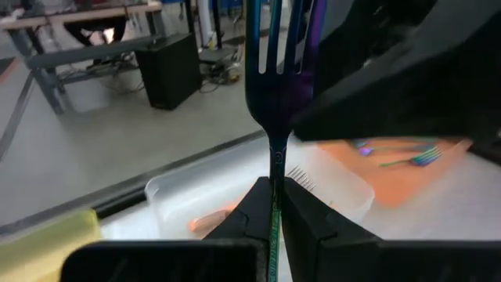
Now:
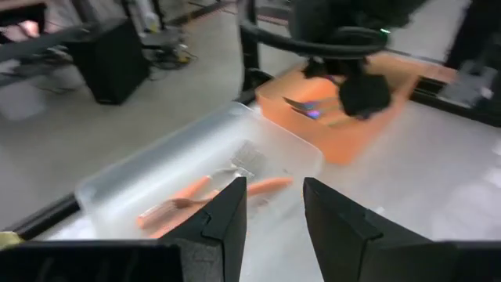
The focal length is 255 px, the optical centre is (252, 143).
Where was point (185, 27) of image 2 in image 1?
[240, 47]
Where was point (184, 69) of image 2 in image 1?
[233, 85]
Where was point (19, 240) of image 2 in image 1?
[99, 219]
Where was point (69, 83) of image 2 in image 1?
[130, 85]
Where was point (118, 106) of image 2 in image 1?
[170, 112]
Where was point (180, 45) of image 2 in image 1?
[233, 63]
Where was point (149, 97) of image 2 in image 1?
[197, 107]
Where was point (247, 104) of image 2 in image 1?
hidden
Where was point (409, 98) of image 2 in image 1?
[469, 149]
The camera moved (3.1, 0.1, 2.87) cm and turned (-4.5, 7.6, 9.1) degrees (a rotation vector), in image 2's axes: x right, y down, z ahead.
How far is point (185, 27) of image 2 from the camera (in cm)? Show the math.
Same point in image 1: (240, 47)
Lens distortion: small
With the camera's turn undone = (240, 47) rotated by (4.5, -7.6, -9.1) degrees = (187, 27)
Disparity in x = 187 − 185 = 2 px, too small to triangulate
Depth by eye ≈ 367.7 cm
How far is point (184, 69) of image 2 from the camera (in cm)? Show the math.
Same point in image 1: (233, 85)
Lens distortion: small
With the camera's turn undone = (233, 85) rotated by (4.5, -7.6, -9.1) degrees = (187, 69)
Disparity in x = 187 − 184 = 3 px, too small to triangulate
Depth by eye ≈ 268.3 cm
